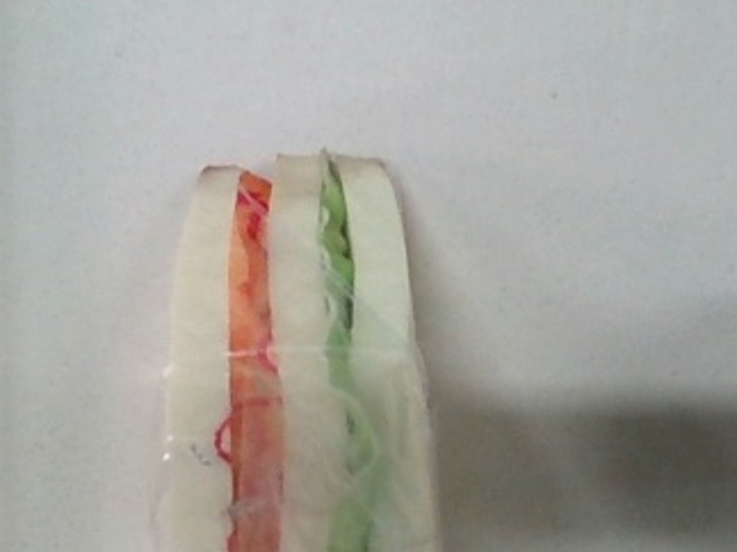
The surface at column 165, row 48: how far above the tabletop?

It's 0 mm up.

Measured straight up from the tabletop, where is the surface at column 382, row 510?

Its height is 84 mm.

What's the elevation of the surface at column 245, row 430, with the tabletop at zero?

Its height is 84 mm.

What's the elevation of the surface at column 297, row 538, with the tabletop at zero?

It's 90 mm up.

